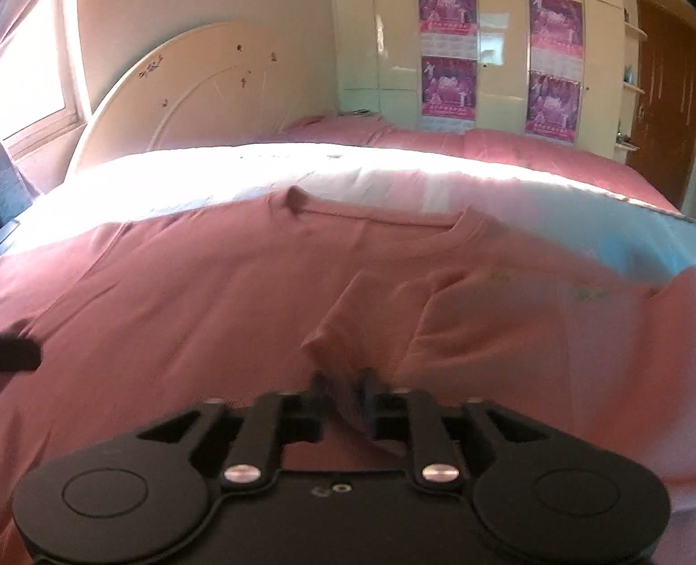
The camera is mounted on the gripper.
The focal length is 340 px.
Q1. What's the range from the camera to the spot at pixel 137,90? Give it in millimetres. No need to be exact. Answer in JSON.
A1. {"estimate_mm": 794}

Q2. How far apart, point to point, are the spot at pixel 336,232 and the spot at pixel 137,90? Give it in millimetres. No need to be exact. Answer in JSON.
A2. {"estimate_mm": 1009}

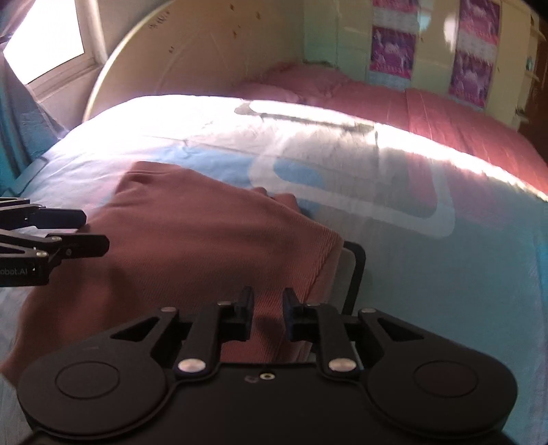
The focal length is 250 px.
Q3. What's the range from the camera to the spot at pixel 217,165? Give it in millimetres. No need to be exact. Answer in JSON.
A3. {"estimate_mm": 313}

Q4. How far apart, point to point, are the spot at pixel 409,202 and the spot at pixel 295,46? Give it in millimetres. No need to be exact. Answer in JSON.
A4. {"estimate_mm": 2215}

